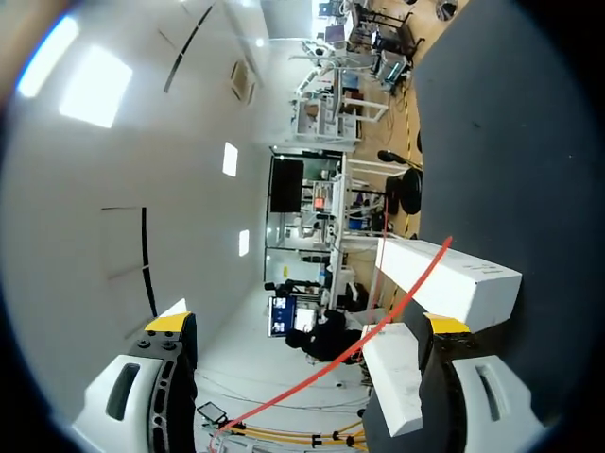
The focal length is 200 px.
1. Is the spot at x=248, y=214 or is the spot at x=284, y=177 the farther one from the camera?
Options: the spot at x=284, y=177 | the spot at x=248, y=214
the spot at x=248, y=214
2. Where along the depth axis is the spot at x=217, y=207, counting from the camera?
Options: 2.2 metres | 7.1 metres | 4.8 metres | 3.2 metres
3.2 metres
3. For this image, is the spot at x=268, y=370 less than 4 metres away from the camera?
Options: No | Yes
Yes
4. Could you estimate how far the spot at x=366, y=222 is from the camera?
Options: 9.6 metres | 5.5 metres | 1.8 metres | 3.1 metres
3.1 metres
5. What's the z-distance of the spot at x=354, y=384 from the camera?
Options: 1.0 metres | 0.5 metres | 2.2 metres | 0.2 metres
2.2 metres
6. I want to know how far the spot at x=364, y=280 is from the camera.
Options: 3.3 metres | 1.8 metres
3.3 metres
